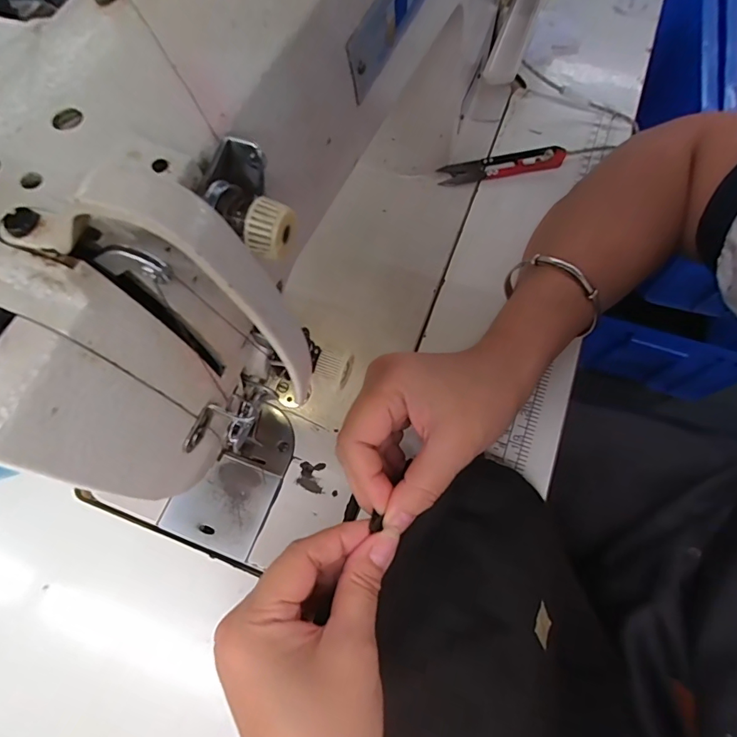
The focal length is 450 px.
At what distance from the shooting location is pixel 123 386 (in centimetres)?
12.0

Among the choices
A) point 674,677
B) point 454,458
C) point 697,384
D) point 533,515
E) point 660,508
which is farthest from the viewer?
point 697,384

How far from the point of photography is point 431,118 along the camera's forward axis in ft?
1.142

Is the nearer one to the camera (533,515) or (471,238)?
(533,515)

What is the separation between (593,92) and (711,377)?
1.816ft

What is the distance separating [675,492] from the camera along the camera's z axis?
0.435 metres

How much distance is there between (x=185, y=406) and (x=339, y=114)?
4.87 inches

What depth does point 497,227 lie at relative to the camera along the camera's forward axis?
375 mm

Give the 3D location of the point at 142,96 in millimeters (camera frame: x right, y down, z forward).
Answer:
(-59, -71, 120)

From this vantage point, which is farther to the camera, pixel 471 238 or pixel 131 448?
pixel 471 238

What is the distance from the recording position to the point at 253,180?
5.08 inches

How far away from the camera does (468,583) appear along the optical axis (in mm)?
261

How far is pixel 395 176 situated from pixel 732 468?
1.399 feet

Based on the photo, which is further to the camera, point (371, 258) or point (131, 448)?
point (371, 258)

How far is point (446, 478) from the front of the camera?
0.776 feet

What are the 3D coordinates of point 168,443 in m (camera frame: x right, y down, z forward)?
(-0.063, 0.024, 0.145)

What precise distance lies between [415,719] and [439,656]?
3.0 cm

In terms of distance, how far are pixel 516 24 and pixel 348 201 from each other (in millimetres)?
208

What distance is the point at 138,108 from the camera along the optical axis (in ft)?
0.392

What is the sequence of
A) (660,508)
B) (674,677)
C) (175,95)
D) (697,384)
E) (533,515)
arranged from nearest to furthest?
(175,95) → (533,515) → (674,677) → (660,508) → (697,384)

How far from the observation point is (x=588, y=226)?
0.311 meters

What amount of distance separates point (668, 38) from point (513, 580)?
0.719 meters

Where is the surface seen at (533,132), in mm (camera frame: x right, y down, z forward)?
(149, -214, 415)
